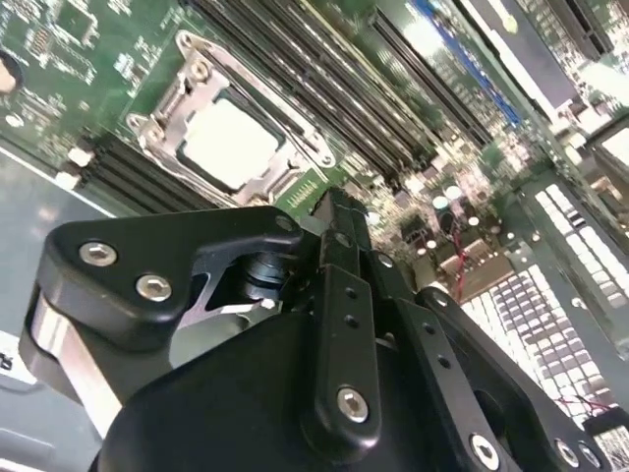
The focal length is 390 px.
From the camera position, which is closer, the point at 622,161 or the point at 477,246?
the point at 622,161

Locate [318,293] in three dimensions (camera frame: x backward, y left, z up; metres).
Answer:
(-0.091, -0.001, -0.014)

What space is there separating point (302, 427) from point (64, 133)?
0.23m

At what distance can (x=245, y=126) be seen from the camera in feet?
0.68

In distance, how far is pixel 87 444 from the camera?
169 mm

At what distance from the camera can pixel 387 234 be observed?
25.6 cm

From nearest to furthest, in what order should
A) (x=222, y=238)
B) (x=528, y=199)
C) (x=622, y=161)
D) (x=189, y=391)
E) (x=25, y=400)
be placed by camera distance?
1. (x=189, y=391)
2. (x=222, y=238)
3. (x=25, y=400)
4. (x=622, y=161)
5. (x=528, y=199)

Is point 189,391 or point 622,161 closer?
point 189,391

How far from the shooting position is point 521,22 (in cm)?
11.5

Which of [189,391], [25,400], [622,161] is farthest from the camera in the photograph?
[622,161]

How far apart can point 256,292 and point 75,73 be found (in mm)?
174

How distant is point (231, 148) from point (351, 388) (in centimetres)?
17.3

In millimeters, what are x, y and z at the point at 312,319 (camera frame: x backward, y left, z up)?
(-85, 0, -18)

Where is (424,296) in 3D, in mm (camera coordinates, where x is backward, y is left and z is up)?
(-113, -32, -18)

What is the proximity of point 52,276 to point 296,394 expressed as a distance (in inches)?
1.83

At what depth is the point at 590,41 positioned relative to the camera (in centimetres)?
16.8

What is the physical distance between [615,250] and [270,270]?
15.4 cm

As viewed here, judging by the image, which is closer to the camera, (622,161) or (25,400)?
(25,400)

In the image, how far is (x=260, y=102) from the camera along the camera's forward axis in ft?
0.66

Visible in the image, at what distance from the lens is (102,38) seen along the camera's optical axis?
189mm

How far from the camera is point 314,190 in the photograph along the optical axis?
0.24 m

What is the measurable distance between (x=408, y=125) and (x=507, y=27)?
0.299 ft

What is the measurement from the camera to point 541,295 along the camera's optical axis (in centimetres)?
20.4
